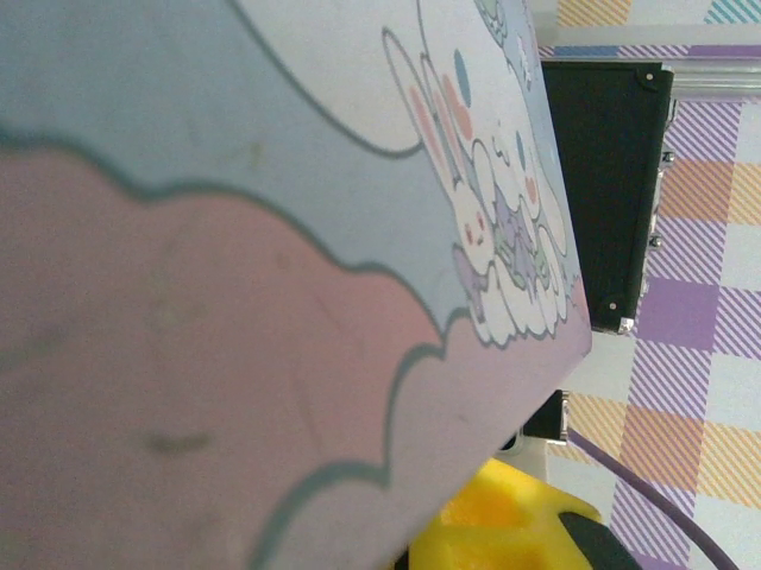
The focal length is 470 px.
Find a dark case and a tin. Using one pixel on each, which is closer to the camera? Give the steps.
Dark case: at (607, 178), depth ≈ 49.7 cm
Tin: at (297, 261), depth ≈ 5.6 cm
Comparison: 5.6 < 49.7
Answer: tin
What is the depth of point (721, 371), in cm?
58.6
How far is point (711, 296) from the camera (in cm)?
60.7
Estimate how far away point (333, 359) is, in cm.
5.8
